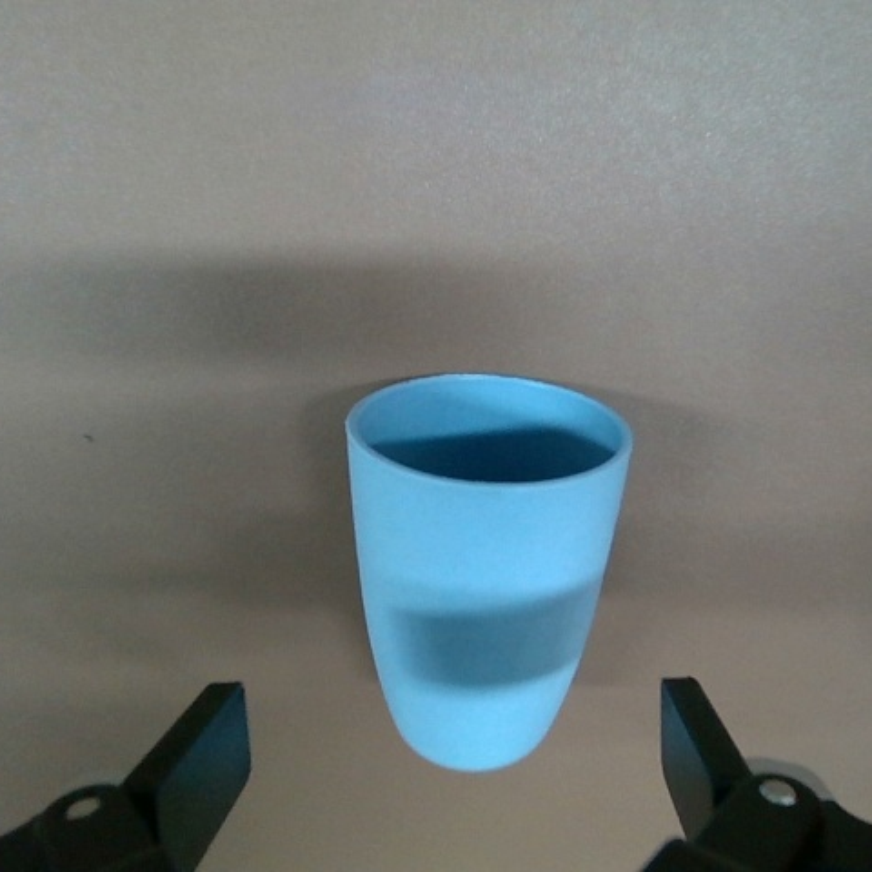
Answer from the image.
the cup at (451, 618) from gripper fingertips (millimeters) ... 29
